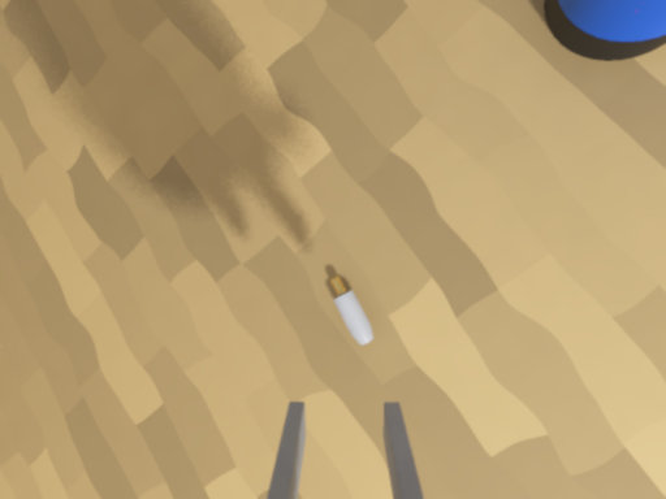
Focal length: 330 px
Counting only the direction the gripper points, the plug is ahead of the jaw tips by 7 centimeters.
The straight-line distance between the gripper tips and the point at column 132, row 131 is 24 centimeters.
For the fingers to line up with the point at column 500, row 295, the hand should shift 8 centimeters to the right.
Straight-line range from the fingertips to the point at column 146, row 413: 19 centimeters.
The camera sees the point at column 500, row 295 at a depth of 17 centimeters.
